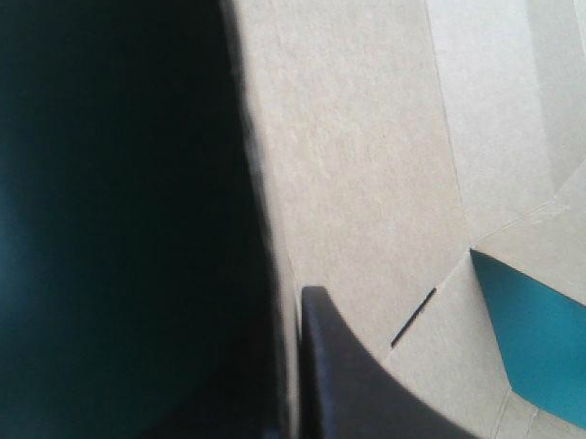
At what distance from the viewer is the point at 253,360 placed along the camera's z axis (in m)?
0.084

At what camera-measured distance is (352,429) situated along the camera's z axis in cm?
6.3

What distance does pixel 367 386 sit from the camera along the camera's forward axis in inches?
2.96

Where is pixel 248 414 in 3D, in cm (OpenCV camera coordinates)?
(-0.6, 2.7, 6.8)

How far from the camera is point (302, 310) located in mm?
104

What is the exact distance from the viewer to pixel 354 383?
76mm

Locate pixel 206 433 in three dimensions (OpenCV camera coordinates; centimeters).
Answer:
(-1.1, 2.8, 6.3)

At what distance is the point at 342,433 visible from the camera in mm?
62

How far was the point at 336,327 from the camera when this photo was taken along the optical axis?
96mm

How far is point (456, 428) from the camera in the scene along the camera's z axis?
0.064 metres

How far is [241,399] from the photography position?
0.072 meters

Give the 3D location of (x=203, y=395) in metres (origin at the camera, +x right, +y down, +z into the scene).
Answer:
(-0.014, 0.027, 0.074)
